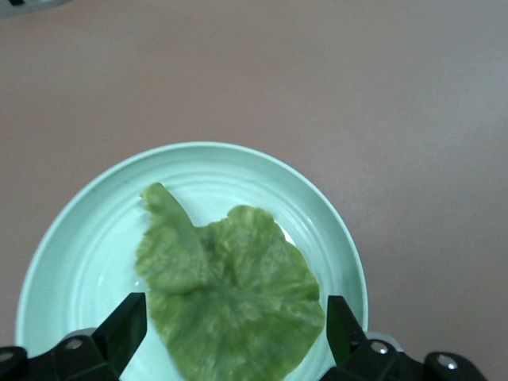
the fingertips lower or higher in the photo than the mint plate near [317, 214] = lower
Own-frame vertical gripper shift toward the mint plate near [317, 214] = up
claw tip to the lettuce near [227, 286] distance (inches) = 1.6
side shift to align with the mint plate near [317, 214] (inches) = right 2.3
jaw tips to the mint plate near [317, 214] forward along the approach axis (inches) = 3.1
